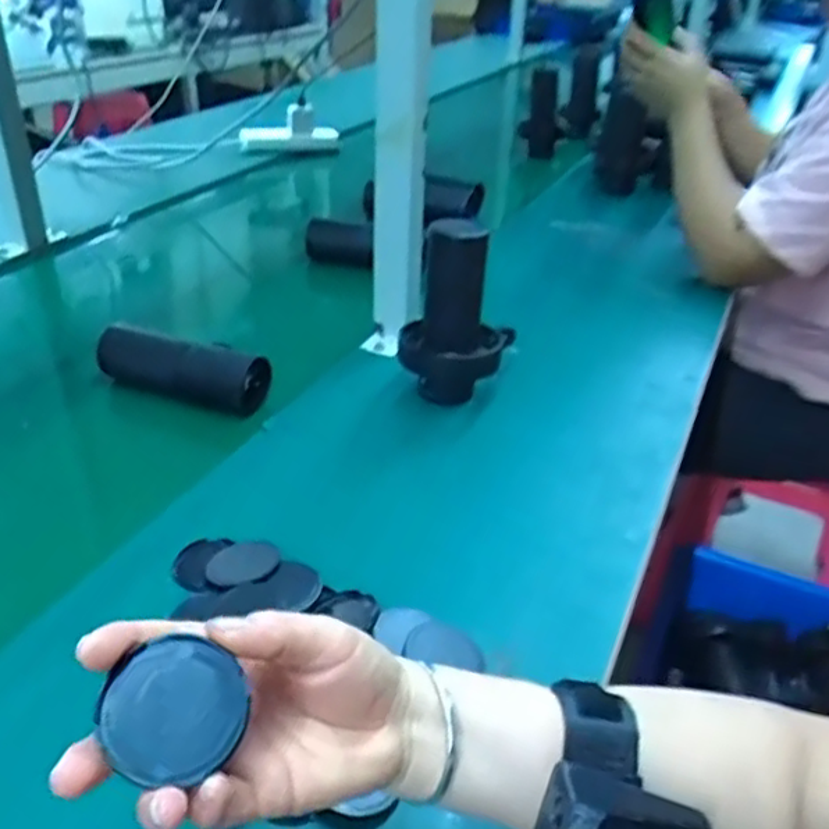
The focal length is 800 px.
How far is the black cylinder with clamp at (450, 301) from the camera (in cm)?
71.5
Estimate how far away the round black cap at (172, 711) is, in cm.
27.6
